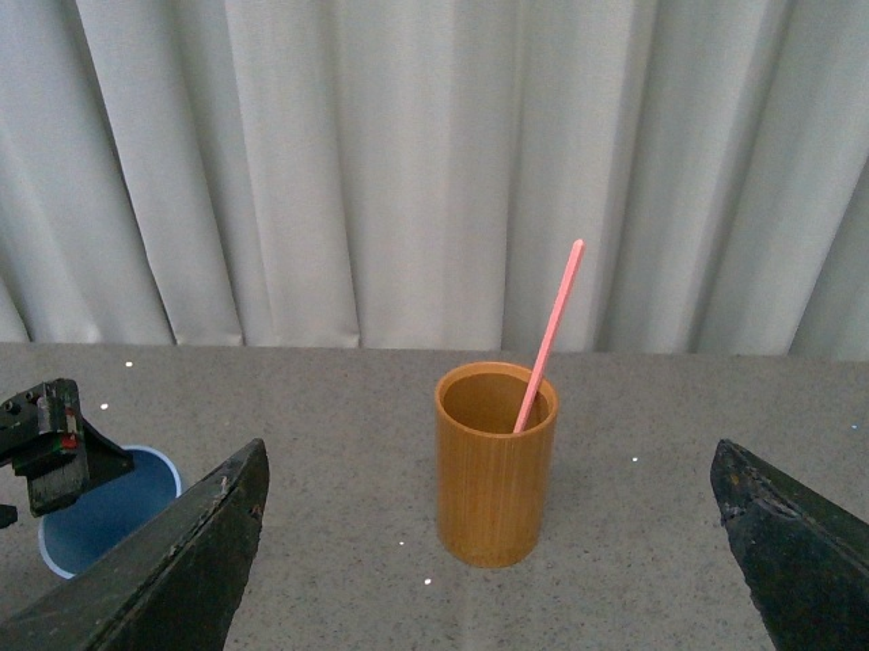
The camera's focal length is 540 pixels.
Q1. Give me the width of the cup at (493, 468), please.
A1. roughly 7.5 cm

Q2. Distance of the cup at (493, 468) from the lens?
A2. roughly 34.4 cm

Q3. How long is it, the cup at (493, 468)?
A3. roughly 14.8 cm

